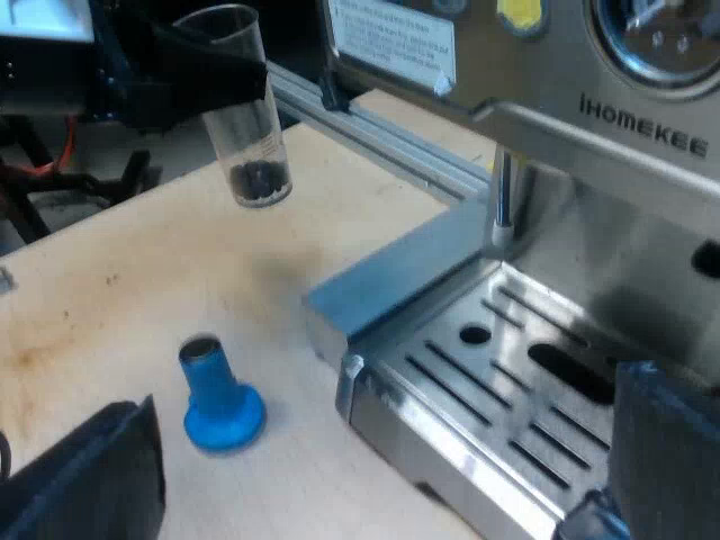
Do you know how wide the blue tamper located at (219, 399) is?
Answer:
0.045m.
